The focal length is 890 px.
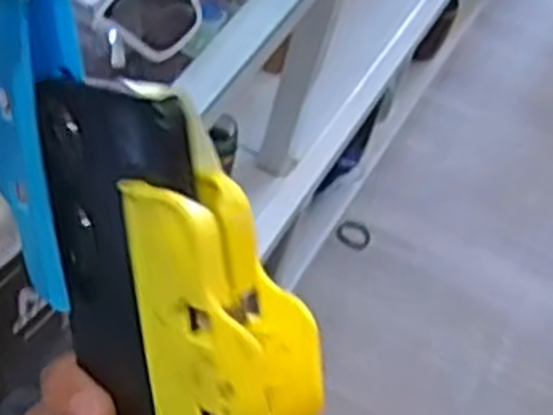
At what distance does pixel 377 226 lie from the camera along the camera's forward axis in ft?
3.955

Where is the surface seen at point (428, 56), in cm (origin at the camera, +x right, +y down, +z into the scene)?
(19.7, -20.0, 130.0)

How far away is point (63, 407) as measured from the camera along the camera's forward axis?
0.941ft

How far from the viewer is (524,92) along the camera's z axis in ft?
4.643

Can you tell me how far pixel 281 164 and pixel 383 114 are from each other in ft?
1.446

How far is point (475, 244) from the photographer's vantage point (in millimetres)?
1212

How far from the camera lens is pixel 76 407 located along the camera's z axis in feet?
0.929

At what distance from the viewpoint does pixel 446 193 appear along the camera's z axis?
126.2 cm

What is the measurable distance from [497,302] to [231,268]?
983mm

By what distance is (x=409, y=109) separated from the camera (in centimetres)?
130.1

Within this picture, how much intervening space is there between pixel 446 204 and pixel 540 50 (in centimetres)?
35.8

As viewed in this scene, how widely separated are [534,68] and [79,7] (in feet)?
3.408

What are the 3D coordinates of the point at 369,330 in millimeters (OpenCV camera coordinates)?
(108, 151, 1104)

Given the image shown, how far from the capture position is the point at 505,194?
1271mm

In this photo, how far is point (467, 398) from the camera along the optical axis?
3.527 feet

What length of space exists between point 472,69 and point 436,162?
0.201m

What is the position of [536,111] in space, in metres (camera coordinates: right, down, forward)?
(0.357, -0.131, 1.386)
